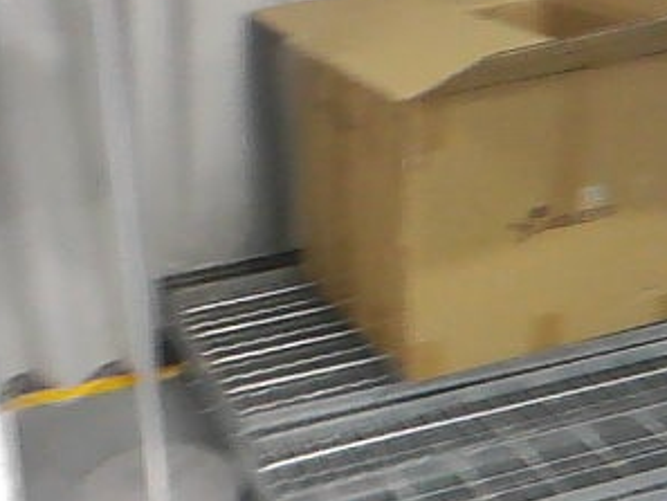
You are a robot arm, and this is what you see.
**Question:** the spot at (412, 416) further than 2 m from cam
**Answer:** no

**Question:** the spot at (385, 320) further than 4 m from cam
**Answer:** no

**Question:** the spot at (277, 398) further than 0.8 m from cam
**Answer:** yes

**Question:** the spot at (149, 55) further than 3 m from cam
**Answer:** no

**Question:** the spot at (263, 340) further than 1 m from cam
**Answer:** yes

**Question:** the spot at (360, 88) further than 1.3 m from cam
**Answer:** yes

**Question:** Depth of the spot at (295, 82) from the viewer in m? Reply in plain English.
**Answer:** The distance between the lens and the spot at (295, 82) is 1.91 m.

